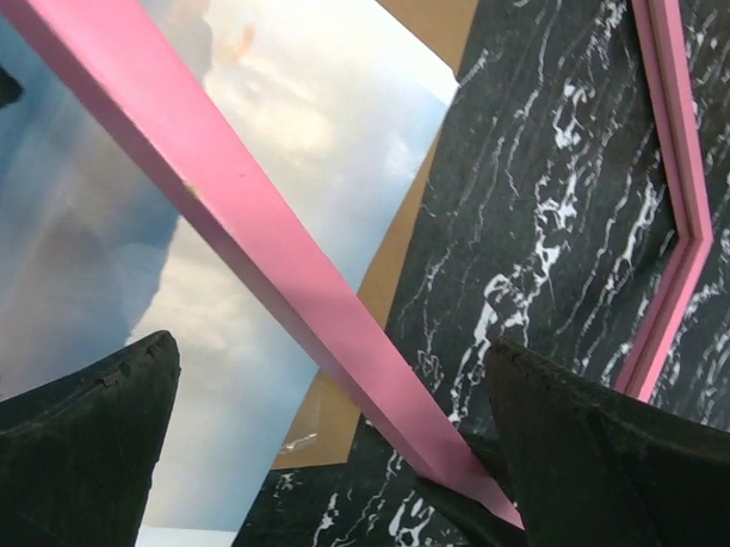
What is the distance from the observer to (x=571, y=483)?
9.5 cm

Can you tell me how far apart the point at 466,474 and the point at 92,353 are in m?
0.17

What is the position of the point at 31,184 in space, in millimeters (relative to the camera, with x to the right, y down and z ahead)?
(-127, -34, 189)

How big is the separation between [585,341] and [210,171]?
38.5 cm

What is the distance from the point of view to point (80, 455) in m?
0.09

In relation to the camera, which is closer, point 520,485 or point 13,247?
point 520,485

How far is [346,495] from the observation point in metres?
0.34

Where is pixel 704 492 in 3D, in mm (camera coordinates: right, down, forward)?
(40, 26, 62)

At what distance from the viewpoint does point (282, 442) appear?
0.29m

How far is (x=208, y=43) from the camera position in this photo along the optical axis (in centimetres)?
20.9

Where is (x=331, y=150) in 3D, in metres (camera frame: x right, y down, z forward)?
(-0.017, -0.060, 0.253)

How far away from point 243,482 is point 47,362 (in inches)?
4.97

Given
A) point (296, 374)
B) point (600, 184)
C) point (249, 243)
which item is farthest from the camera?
point (600, 184)

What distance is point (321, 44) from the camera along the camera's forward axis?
0.773 ft

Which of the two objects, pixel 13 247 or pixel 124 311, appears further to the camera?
pixel 124 311

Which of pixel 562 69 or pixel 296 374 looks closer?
pixel 296 374

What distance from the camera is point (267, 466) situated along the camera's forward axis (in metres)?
0.29

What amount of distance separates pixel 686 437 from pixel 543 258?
0.31 m

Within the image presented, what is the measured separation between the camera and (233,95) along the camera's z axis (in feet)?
0.72

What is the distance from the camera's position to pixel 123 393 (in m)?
0.11

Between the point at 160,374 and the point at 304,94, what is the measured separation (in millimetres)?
155

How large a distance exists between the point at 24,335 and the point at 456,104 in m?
0.24

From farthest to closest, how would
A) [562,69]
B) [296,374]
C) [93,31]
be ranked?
[562,69] → [296,374] → [93,31]
